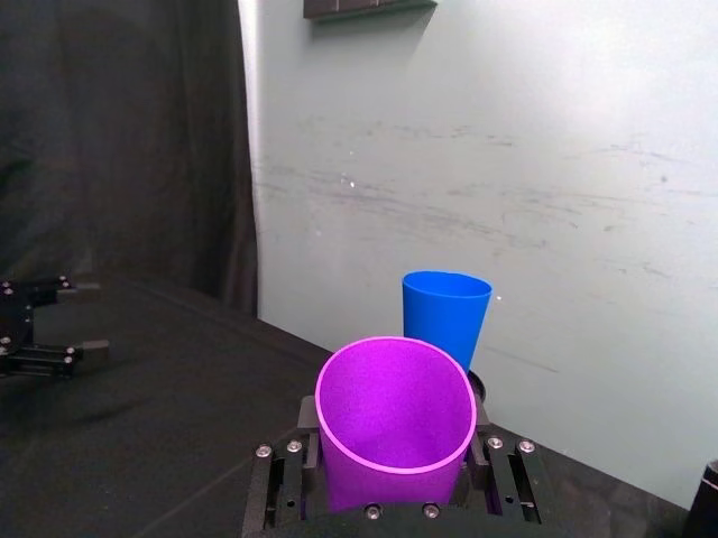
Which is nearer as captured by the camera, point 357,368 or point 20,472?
point 357,368

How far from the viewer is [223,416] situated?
0.43 meters

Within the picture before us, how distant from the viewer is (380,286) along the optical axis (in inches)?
33.86

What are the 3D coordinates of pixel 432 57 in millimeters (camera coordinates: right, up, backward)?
(118, 339, -702)

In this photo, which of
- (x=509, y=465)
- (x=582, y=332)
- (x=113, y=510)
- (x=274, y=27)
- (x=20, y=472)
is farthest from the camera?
(x=274, y=27)

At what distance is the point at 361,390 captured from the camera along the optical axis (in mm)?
167

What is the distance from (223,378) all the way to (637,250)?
0.54m

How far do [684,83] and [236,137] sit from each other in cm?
79.7

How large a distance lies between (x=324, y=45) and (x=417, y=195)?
35.0 cm

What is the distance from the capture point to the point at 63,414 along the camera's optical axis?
1.368 feet

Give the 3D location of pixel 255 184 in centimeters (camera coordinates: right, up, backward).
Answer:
(-24.3, 20.2, -104.0)

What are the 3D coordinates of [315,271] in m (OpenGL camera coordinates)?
(-0.093, -0.004, -0.972)

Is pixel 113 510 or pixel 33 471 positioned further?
pixel 33 471

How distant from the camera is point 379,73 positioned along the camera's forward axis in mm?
771

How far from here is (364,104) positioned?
805 millimetres

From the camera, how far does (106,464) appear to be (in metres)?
0.36

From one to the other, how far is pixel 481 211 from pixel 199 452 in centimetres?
52.4

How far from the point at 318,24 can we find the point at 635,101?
57.8 centimetres

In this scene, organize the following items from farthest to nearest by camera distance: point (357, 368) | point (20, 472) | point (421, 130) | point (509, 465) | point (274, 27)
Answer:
1. point (274, 27)
2. point (421, 130)
3. point (20, 472)
4. point (357, 368)
5. point (509, 465)

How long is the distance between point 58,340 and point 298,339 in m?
0.30

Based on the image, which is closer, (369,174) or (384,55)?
(384,55)

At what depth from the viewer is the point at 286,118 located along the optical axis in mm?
942

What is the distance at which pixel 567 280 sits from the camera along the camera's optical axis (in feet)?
2.07
